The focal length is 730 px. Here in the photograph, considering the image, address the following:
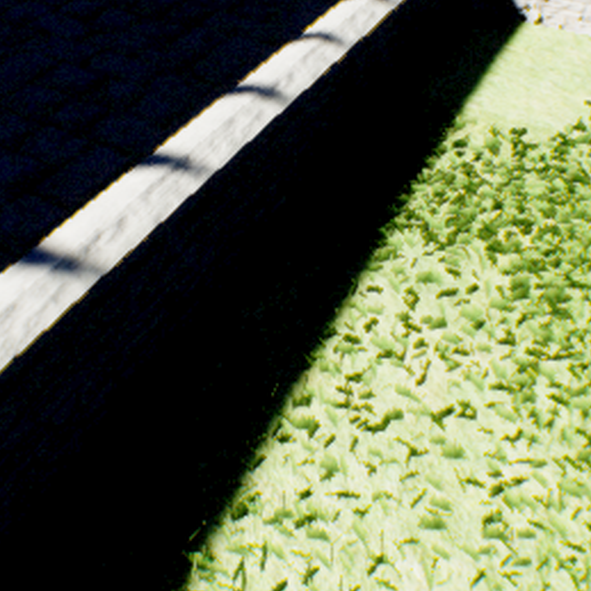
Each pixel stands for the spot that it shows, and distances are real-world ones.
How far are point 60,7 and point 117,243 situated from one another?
460 centimetres

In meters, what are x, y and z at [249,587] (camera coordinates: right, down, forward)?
(-0.20, 1.14, 3.20)

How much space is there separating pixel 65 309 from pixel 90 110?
291 cm

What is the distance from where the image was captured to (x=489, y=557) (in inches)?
129

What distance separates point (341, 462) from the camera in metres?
3.52

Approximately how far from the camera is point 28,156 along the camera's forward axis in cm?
480

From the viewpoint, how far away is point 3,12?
6.45 meters

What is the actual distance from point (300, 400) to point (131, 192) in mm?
1306

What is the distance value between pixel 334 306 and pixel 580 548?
1604 millimetres

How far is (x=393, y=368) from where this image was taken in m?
3.90

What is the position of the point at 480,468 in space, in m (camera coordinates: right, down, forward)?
(0.82, 0.74, 3.54)

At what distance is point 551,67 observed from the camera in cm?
606

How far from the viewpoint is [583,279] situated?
425 centimetres

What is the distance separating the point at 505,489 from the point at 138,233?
1942 millimetres

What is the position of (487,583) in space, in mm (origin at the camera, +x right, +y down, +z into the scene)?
(754, 1109, 3223)

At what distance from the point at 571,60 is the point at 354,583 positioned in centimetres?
484

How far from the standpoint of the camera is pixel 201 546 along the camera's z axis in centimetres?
328

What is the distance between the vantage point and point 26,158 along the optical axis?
4.78 m
